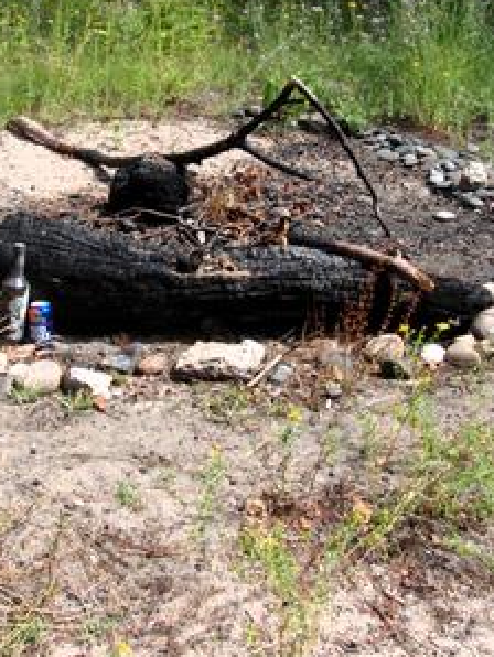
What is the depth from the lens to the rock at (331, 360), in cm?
376.0
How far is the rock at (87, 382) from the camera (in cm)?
353.3
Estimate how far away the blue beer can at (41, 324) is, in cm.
386.3
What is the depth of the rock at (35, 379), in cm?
355.1
